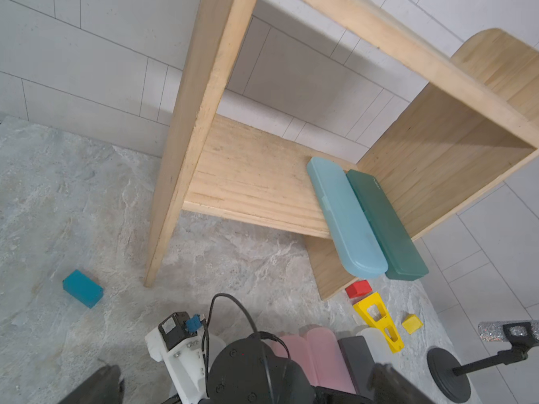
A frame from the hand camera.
Advance the TCP 10cm along its approach direction: would it remain short of the small blue block seen at (x=87, y=292)?

yes

Measure the sideways offset of the small blue block seen at (x=87, y=292) from the jaws. Answer in centimetres.

left by 22.9cm

